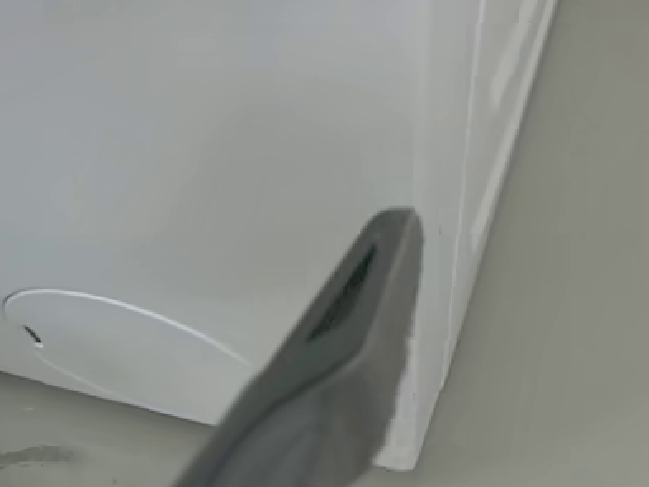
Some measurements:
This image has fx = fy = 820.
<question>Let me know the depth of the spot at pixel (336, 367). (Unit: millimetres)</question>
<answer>88</answer>
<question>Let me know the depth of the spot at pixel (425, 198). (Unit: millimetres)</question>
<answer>227</answer>
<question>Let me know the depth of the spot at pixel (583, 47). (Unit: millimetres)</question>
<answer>612</answer>
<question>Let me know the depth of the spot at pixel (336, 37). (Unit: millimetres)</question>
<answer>185</answer>
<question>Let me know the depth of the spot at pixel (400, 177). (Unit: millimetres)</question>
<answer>218</answer>
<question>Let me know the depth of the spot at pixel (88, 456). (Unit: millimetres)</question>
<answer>446</answer>
